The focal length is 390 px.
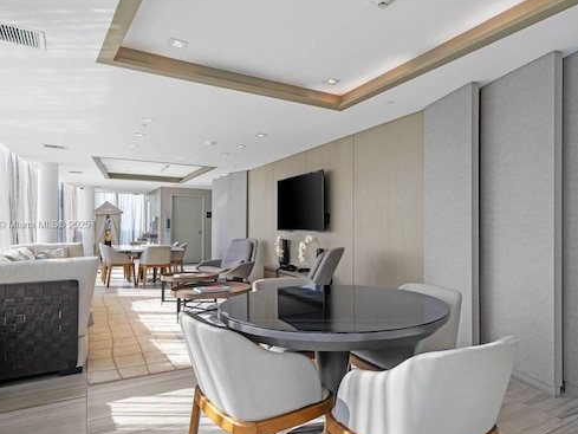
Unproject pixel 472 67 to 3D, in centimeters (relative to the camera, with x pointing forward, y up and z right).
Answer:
(298, 118, 146)

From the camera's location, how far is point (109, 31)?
269 cm

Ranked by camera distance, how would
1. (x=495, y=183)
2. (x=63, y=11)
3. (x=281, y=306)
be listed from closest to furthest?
1. (x=281, y=306)
2. (x=63, y=11)
3. (x=495, y=183)

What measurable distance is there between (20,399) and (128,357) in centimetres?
91

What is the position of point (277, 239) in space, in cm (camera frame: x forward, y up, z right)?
(723, -42, -20)

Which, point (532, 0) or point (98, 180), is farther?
point (98, 180)

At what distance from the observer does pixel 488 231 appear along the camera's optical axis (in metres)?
3.23

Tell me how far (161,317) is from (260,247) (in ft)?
10.1

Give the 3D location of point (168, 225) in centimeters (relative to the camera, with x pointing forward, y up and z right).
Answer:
(1267, -27, -379)

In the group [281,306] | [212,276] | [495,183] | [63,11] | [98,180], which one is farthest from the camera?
[98,180]

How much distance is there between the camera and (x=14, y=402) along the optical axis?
2.73 meters

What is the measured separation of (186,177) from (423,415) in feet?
33.7

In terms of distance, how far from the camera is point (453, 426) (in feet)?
3.84

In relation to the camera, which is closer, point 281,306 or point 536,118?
point 281,306

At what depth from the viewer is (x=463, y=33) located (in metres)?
2.77

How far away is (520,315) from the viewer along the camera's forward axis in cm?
288

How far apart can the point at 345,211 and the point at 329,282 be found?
4.03ft

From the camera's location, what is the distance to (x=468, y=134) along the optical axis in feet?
10.8

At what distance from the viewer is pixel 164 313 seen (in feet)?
17.8

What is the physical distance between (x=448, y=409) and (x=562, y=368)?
214cm

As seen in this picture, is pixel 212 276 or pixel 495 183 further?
pixel 212 276

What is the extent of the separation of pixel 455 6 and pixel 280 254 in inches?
196

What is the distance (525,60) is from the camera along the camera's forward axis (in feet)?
9.26
